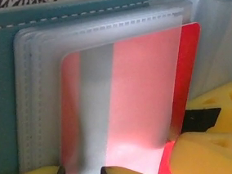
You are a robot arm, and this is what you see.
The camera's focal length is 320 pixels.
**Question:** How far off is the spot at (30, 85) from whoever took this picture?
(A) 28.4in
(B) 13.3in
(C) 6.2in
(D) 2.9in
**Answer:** (D) 2.9in

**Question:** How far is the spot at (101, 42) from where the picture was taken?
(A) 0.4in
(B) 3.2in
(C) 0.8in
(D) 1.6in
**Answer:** (B) 3.2in

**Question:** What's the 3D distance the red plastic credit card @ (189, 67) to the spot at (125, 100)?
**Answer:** 1.1in.

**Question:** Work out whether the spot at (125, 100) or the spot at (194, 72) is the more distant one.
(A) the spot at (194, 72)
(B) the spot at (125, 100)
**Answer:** (A) the spot at (194, 72)

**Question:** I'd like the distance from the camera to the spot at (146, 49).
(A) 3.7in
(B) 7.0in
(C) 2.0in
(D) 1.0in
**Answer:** (A) 3.7in

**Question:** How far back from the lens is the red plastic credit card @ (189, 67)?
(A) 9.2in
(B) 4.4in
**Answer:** (B) 4.4in

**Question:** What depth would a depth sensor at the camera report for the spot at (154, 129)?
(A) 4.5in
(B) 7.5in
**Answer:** (A) 4.5in

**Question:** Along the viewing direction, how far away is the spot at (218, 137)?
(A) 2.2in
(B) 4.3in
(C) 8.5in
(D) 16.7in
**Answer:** (B) 4.3in

